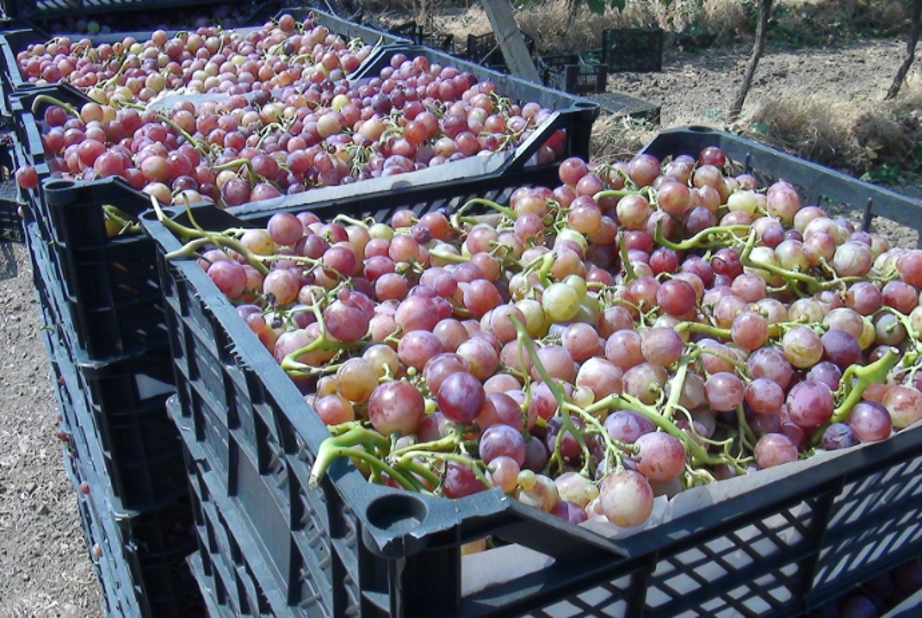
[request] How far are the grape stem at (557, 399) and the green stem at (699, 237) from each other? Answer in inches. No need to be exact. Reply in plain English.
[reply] distance from the grape stem at (557, 399) to the green stem at (699, 237) is roughly 8 inches
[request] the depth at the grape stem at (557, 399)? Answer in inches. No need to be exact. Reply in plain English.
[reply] The picture puts the grape stem at (557, 399) at a depth of 22 inches.
